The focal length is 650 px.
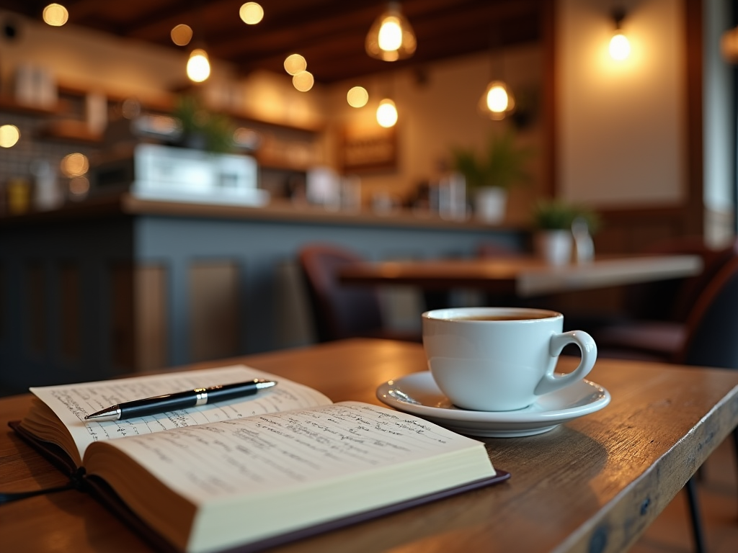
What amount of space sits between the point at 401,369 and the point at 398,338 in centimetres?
139

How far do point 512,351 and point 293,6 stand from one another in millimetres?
5172

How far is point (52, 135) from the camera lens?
518 cm

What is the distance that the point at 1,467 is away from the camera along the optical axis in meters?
0.51

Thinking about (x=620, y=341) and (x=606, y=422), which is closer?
(x=606, y=422)

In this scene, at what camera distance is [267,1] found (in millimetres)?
5012

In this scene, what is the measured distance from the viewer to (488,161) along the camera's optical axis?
484cm

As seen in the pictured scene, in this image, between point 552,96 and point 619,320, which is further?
point 552,96

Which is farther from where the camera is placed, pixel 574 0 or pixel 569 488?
pixel 574 0

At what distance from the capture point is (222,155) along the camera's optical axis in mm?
2773

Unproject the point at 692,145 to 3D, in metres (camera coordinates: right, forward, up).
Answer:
(2.11, 4.24, 0.85)

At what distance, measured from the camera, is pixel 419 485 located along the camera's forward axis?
0.42 metres

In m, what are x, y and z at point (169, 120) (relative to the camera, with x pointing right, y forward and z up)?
(-1.81, 5.90, 1.42)

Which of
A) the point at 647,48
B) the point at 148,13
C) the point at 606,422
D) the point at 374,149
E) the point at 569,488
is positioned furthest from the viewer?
the point at 374,149

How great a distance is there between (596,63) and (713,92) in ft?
2.63

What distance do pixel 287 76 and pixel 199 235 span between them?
16.9 feet

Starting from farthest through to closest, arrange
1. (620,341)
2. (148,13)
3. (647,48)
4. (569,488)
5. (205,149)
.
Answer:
(148,13) → (647,48) → (205,149) → (620,341) → (569,488)

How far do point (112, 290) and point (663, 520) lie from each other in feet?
6.64

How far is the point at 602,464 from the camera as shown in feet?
1.62

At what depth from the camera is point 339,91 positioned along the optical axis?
765 cm

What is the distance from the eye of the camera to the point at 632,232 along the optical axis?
4.59 meters

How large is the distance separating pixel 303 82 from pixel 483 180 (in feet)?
10.0

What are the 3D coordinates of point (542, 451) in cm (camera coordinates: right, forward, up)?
(14, 53, -14)
